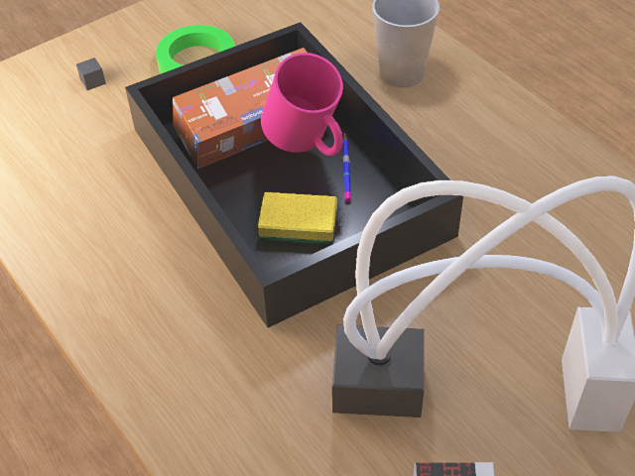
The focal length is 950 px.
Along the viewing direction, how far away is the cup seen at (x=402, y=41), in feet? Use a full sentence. Measured from the camera, the cup seen at (x=402, y=41) is 4.1 feet away.
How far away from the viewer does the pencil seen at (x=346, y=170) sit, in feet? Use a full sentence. The camera's distance to the pencil seen at (x=346, y=170) comes out to 4.0 feet.
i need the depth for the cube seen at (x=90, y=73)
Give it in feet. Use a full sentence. Looking through the camera, the cube seen at (x=90, y=73) is about 4.3 feet away.
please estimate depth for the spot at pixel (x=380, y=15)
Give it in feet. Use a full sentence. From the viewpoint of this photo, the spot at pixel (x=380, y=15) is 4.2 feet away.
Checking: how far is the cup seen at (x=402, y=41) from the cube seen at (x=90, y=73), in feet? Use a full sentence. A string stretched from the cup seen at (x=402, y=41) to the cube seen at (x=90, y=73) would measure 1.4 feet.
